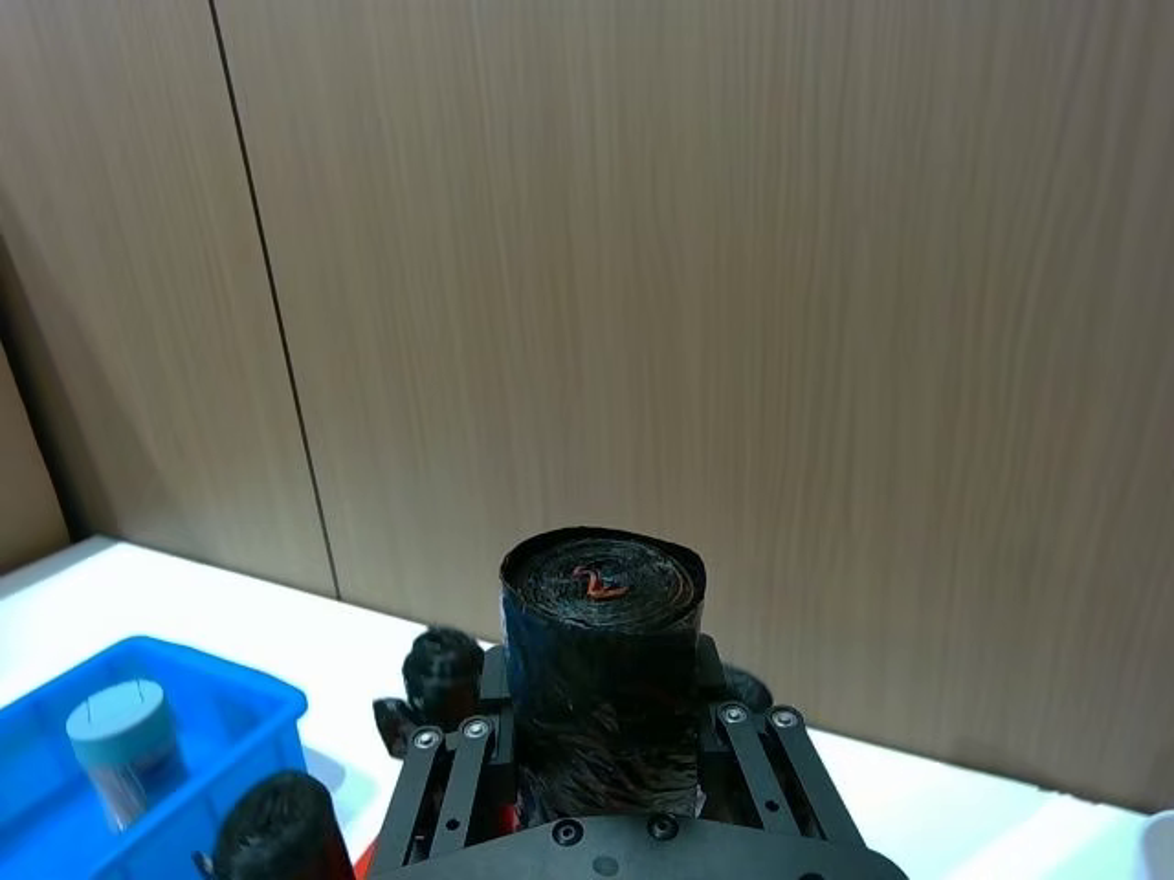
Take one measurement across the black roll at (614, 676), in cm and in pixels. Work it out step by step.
Actual size: about 3.6 cm
Edge pixels: (509, 676), (694, 676)
Apparent size = 694 - 509 = 185 px
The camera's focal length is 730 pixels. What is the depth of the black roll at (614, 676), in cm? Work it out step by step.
Depth = focal length * actual size / apparent size = 730 * 3.6 / 185 = 14.2 cm
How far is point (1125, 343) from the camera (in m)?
0.335
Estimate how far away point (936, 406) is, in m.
0.383
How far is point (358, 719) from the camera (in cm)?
52.6
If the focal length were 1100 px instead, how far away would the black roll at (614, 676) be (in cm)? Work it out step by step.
Depth = focal length * actual size / apparent size = 1100 * 3.6 / 185 = 21.4 cm
